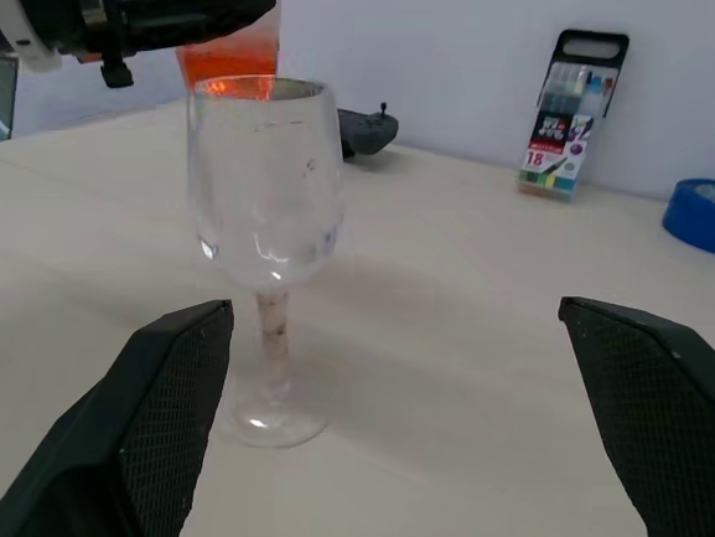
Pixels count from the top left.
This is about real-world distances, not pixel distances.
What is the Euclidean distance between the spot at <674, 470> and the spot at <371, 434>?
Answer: Estimated: 8.2 inches.
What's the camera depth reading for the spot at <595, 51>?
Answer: Looks like 22.9 inches.
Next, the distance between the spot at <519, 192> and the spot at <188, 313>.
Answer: I get 22.6 inches.
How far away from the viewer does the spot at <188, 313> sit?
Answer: Somewhere near 3.6 inches.
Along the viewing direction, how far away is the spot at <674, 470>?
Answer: Roughly 2.7 inches from the viewpoint.
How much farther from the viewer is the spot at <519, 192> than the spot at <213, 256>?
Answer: It's 15.3 inches farther away.
